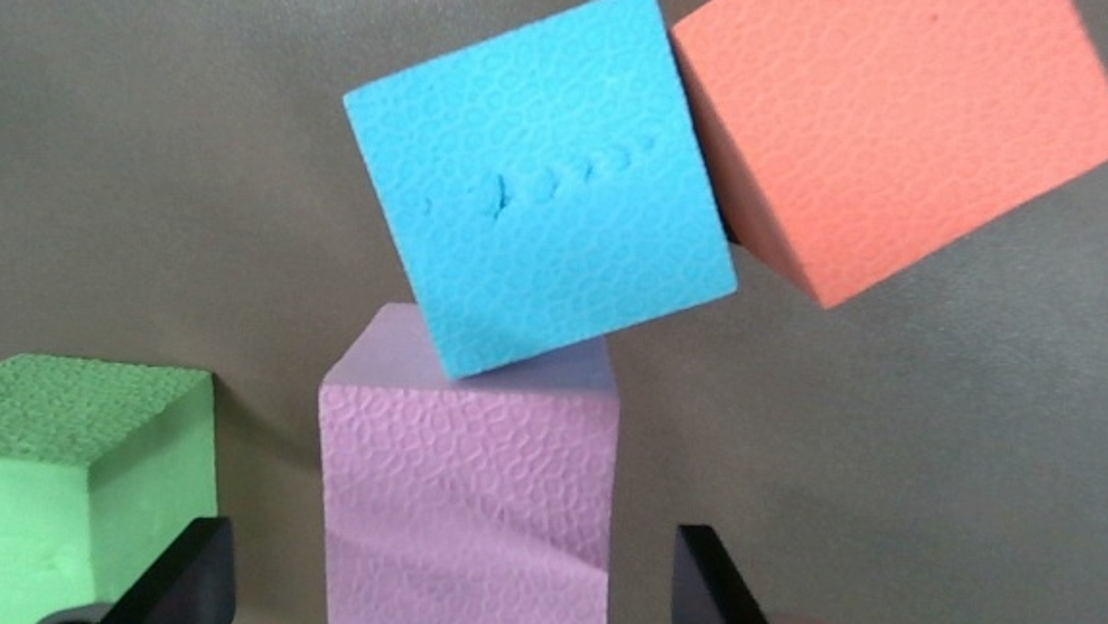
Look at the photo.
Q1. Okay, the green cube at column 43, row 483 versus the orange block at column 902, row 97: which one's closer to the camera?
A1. Pretty sure it's the orange block.

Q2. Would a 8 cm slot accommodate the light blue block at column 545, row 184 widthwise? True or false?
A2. True

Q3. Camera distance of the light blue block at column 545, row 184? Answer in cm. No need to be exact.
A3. The depth is 14 cm.

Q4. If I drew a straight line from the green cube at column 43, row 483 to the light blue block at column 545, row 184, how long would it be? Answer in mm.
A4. Somewhere around 129 mm.

